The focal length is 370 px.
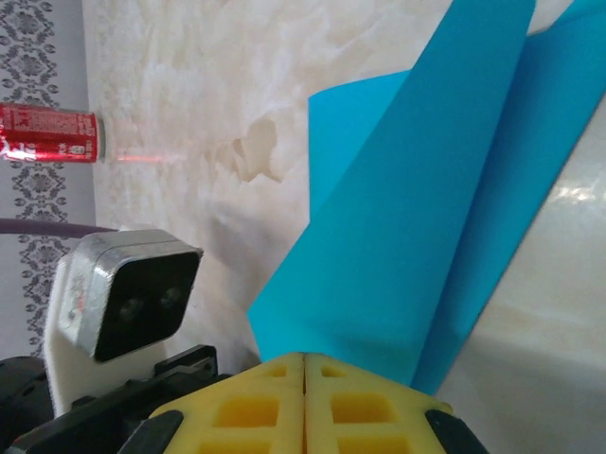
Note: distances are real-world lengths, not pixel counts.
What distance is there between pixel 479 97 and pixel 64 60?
2.291ft

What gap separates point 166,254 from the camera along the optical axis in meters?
0.14

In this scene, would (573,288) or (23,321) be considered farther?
(23,321)

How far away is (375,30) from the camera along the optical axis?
4.10 inches

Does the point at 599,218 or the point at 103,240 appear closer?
the point at 599,218

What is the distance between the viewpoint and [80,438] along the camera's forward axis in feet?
0.41

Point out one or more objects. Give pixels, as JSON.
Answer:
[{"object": "paper", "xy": [417, 218]}]

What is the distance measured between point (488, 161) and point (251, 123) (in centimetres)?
11.0

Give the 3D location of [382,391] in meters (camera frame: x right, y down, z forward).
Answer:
(0.015, 0.031, 0.071)

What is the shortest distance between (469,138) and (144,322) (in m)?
0.13

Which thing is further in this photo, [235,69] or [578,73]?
[235,69]

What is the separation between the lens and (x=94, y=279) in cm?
12.8

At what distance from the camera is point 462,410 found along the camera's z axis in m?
0.09

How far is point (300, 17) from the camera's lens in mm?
131

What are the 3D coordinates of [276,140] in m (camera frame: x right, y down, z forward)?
(-0.010, -0.036, 0.149)

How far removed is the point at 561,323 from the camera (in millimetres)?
72

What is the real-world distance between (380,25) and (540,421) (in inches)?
4.11

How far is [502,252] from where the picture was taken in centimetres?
8.0
